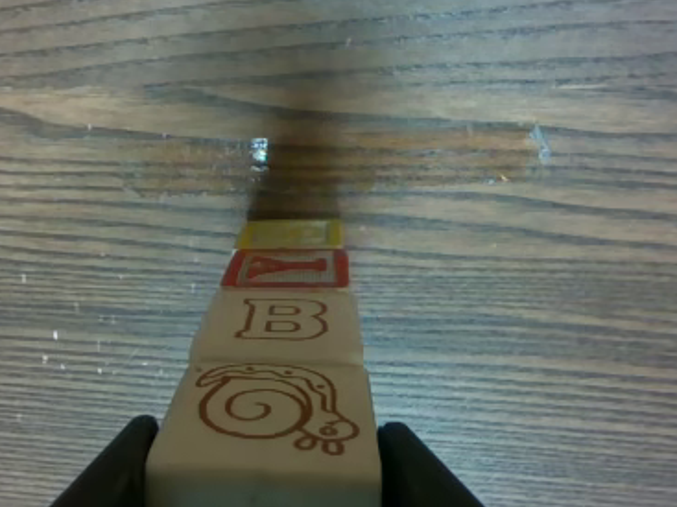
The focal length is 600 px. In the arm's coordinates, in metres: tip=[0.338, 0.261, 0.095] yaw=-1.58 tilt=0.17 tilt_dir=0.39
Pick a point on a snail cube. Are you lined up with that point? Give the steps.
Snail cube: pixel (262, 463)
Going straight down, the gripper lands at: (283, 451)
Error right in the image ≈ -0.001 m
Error up in the image ≈ 0.011 m
Image right, in the arm's axes = (cos(yaw), sin(yaw)) = (cos(-1.58), sin(-1.58)) = (-0.009, -1.000)
Image up, in the arm's axes = (-sin(yaw), cos(yaw)) = (1.000, -0.009)
Move = error right × image right + error up × image up = -0.001 × (-0.009, -1.000) + 0.011 × (1.000, -0.009) = (0.011, 0.001) m
Goal = tip + move = (0.338, 0.261) + (0.011, 0.001) = (0.349, 0.262) m
Length of the move = √(0.011² + 0.001²) = 0.011 m
Lined up (within 0.02 m)? 0.011 < 0.02, so yes
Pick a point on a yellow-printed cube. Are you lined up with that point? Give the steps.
Yellow-printed cube: pixel (266, 235)
Going straight down, the gripper lands at: (283, 451)
Error right in the image ≈ -0.012 m
Error up in the image ≈ 0.011 m
Image right, in the arm's axes = (cos(yaw), sin(yaw)) = (cos(-1.58), sin(-1.58)) = (-0.009, -1.000)
Image up, in the arm's axes = (-sin(yaw), cos(yaw)) = (1.000, -0.009)
Move = error right × image right + error up × image up = -0.012 × (-0.009, -1.000) + 0.011 × (1.000, -0.009) = (0.011, 0.012) m
Goal = tip + move = (0.338, 0.261) + (0.011, 0.012) = (0.349, 0.273) m
Length of the move = √(0.011² + 0.012²) = 0.016 m
Lined up (within 0.02 m)? 0.016 < 0.02, so yes
